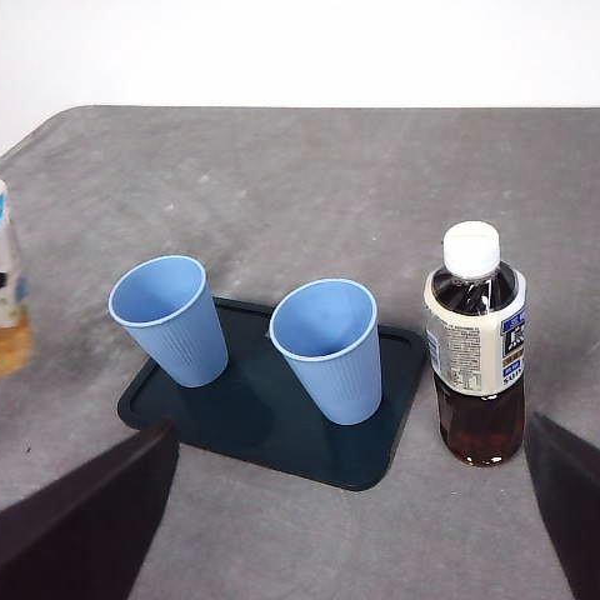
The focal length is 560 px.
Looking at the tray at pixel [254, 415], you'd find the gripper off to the right in this shot.
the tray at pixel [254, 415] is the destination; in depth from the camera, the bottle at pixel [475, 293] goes farther
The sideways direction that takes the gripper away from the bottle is left.
